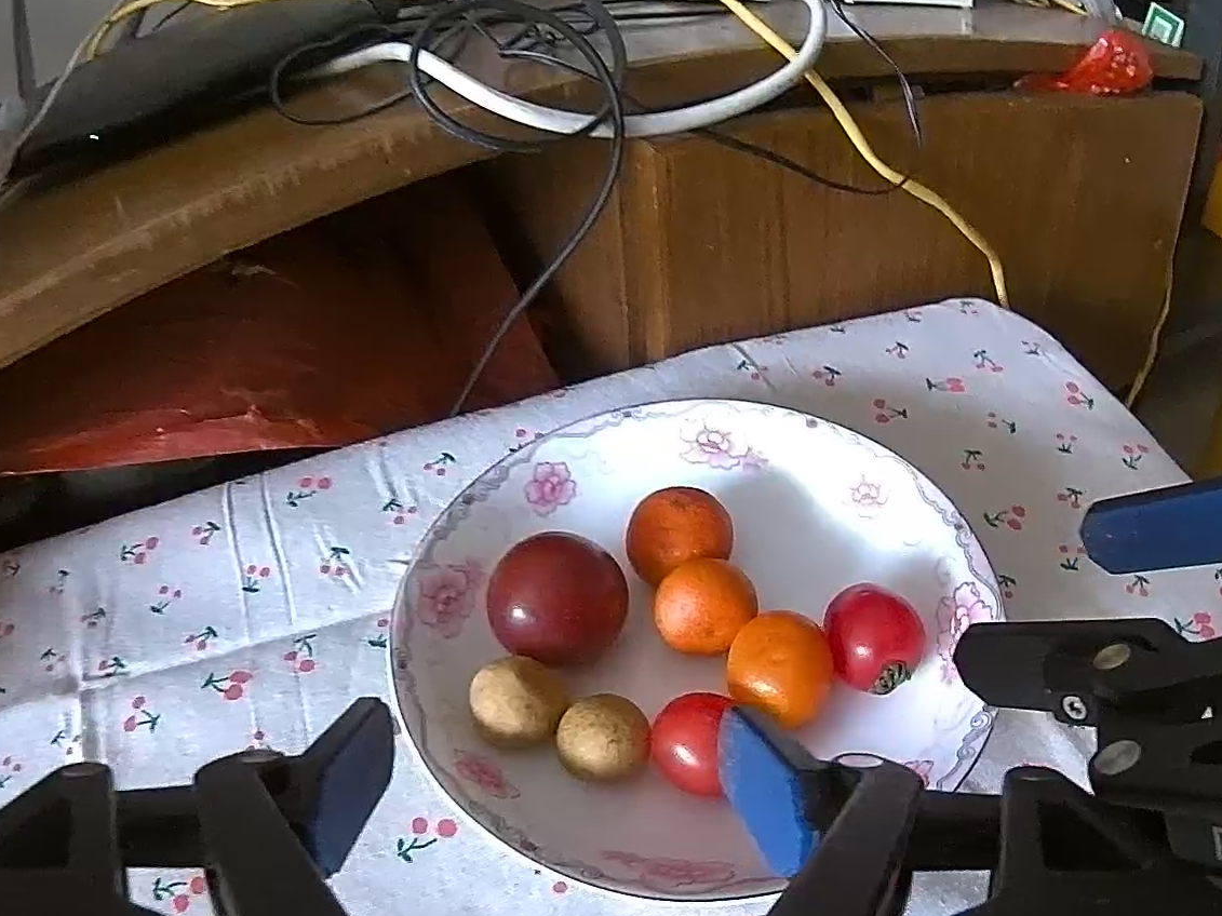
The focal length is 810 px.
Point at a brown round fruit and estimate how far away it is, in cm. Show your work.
Location: (558, 591)
Edge pixels: (492, 576), (623, 621)
Span in pixels = sqrt((623 - 492)^2 + (621 - 576)^2) = 139 px
True span: about 4.1 cm
Distance = focal length * true span / span in pixels = 810 * 4.1 / 139 = 23.9 cm
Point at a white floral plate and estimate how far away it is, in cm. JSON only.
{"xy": [828, 508], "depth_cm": 26.9}
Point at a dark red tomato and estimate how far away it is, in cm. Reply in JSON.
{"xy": [875, 635], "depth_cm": 21.3}
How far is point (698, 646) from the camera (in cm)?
23.4
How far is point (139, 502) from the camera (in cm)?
32.9
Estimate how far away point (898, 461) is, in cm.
25.3
